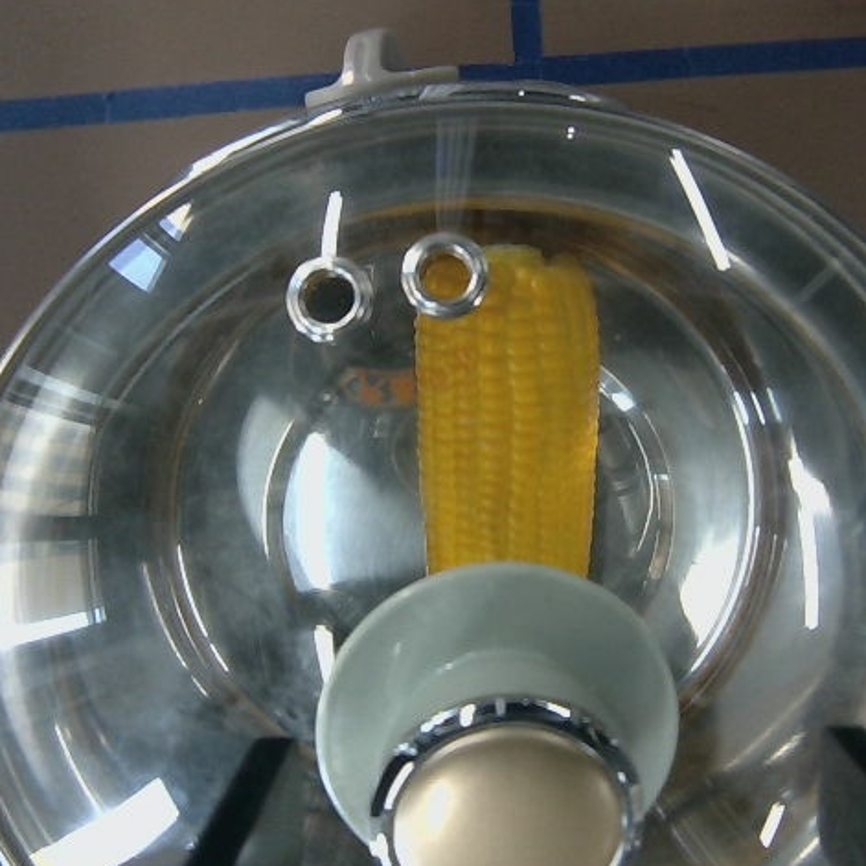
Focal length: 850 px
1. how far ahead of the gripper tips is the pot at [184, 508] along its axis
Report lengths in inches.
About 2.9 inches, forward only.
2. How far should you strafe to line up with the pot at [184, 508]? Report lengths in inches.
3.7 inches left, roughly.
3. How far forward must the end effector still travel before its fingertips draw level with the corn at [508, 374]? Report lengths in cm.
Approximately 6.2 centimeters.
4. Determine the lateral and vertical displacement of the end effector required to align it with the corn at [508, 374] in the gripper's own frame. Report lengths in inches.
Move the gripper 0.3 inches left and 2.7 inches up.
